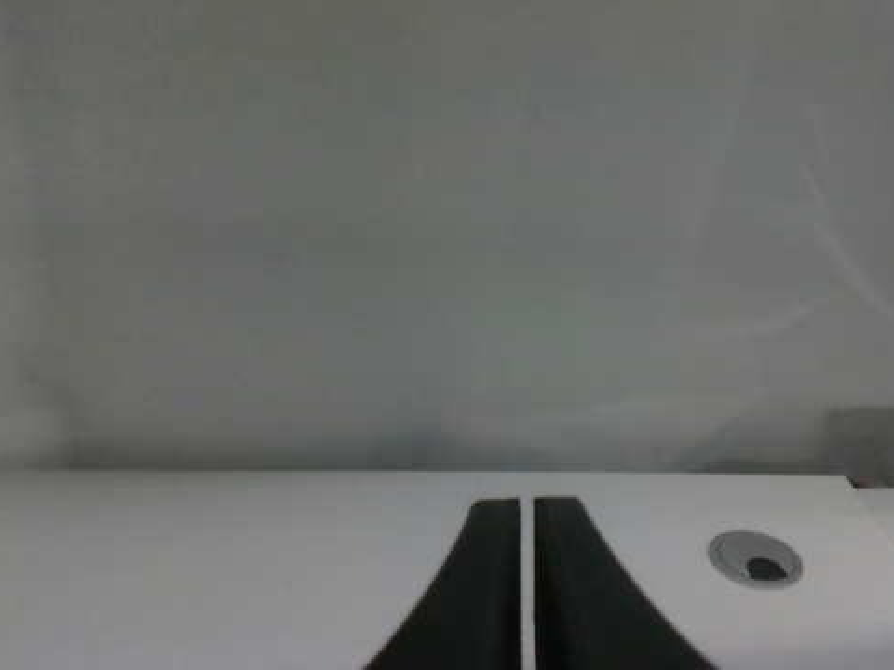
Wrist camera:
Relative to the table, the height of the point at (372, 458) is 0 cm.
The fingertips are 24 cm off the table.
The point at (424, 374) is 7 cm above the table.
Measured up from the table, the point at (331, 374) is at 7 cm.
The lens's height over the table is 31 cm.
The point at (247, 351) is 9 cm above the table.
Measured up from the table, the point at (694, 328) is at 11 cm.
